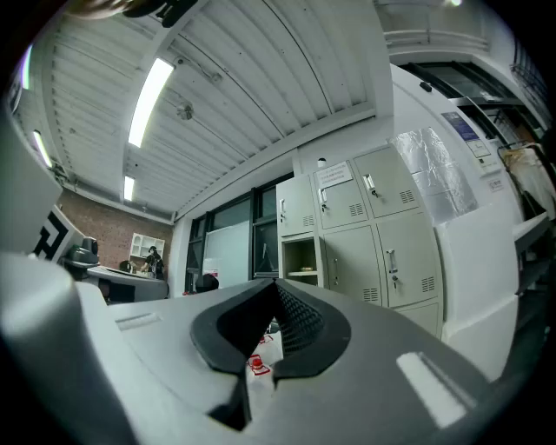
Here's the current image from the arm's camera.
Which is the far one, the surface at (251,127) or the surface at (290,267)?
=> surface at (251,127)
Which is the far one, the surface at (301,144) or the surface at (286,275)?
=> surface at (301,144)
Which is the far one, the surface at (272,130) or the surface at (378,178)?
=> surface at (272,130)
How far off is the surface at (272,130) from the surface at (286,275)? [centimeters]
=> 180.0
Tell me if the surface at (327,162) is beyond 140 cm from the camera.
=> no
